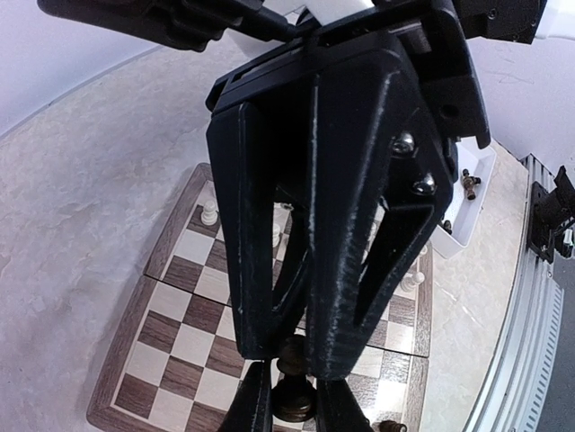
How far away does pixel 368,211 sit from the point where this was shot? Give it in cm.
around 6.6 cm

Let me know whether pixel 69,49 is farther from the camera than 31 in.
nope

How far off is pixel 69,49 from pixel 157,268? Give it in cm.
around 39.8 cm

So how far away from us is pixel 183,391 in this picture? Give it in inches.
around 8.6 in

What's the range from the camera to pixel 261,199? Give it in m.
around 0.089 m

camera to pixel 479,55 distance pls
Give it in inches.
around 21.7 in

